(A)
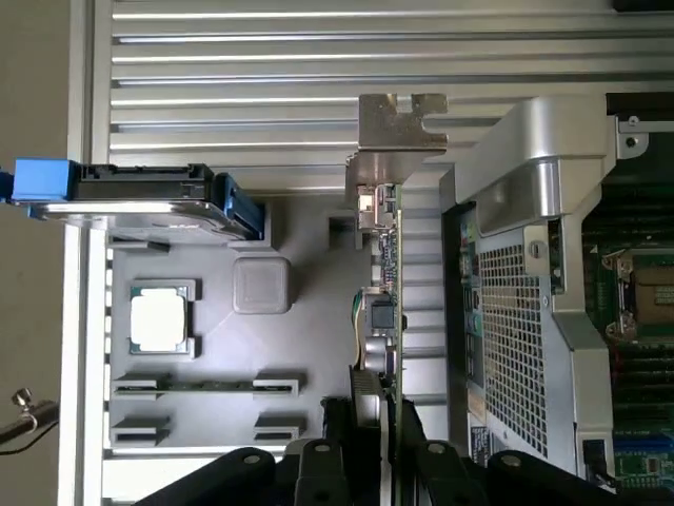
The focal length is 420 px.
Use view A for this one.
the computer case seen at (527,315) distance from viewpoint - 8.9 inches.
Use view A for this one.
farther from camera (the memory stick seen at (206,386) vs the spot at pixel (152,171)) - The memory stick seen at (206,386).
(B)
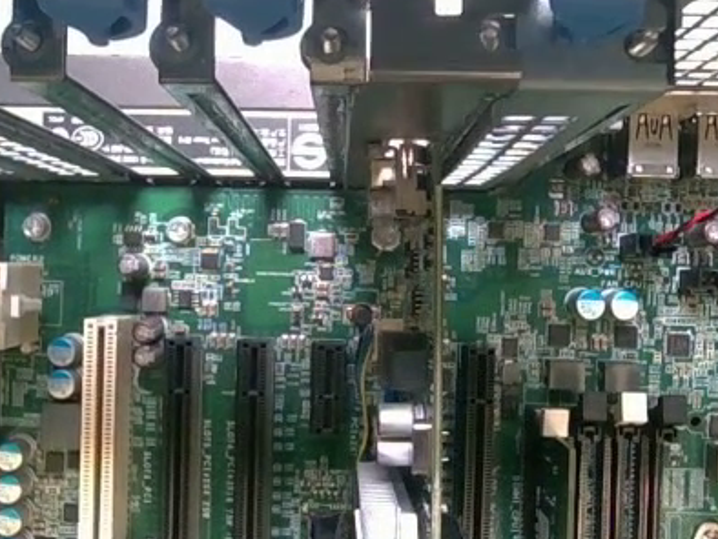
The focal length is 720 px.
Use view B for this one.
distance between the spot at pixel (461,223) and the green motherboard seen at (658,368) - 2.7 inches.
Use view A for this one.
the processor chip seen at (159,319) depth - 13.1 inches.
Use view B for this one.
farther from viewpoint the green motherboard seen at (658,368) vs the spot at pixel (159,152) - The green motherboard seen at (658,368).
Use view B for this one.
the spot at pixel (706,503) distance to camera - 8.1 inches.
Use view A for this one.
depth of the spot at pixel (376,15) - 14.8 inches.
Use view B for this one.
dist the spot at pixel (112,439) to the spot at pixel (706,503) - 6.6 inches.
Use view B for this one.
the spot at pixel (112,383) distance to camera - 7.5 inches.
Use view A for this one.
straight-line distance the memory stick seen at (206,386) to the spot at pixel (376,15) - 14.0 inches.
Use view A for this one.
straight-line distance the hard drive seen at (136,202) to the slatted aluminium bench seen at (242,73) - 8.5 inches.
